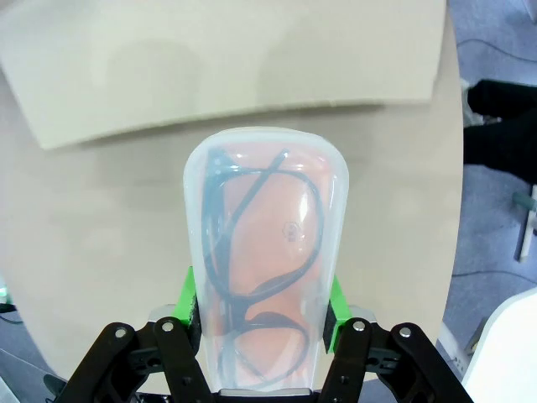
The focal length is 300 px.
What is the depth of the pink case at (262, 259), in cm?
11.6
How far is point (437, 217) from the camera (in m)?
0.286
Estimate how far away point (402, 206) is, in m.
0.281
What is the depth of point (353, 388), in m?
0.072
